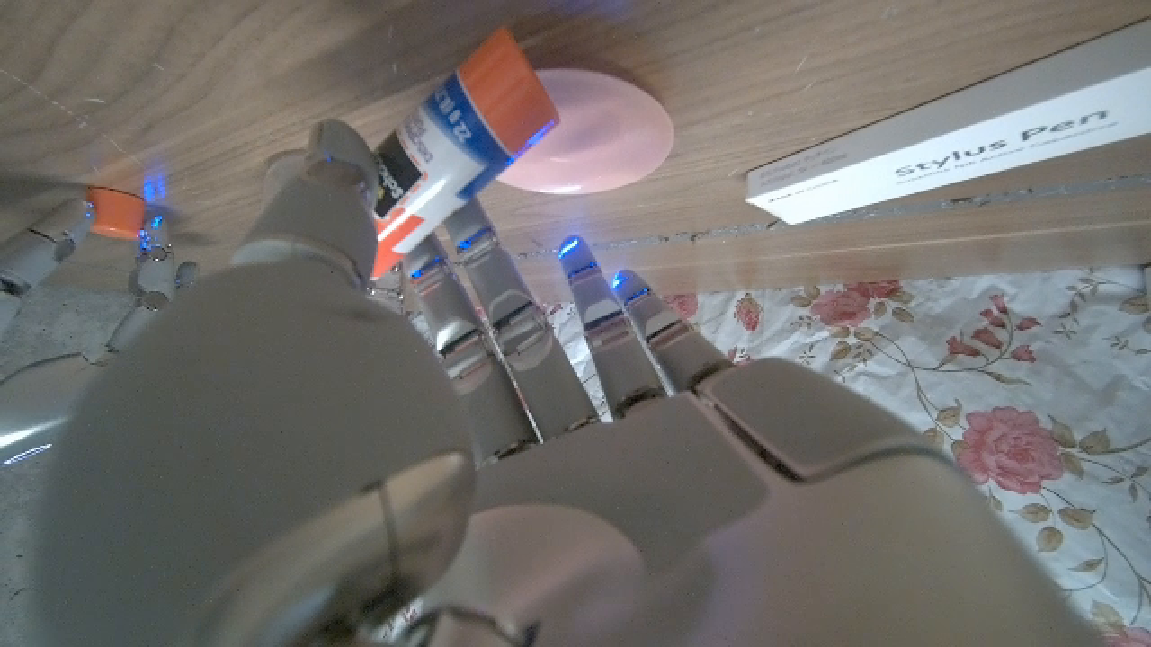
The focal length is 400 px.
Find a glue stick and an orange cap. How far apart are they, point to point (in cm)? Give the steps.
Glue stick: pixel (486, 117), depth: about 11.3 cm
Orange cap: pixel (497, 74), depth: about 11.0 cm
Offset across the image: about 1.0 cm
Depth offset = 11.3 - 11.0 = 0.3 cm
Distance = sqrt(offset across the image^2 + depth offset^2) = sqrt(1.0^2 + 0.3^2) = 1.0 cm
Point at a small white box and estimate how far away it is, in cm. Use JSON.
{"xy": [984, 144], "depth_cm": 17.3}
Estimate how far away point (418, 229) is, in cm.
13.0
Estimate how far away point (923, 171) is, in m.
0.195
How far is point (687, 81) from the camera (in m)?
0.161
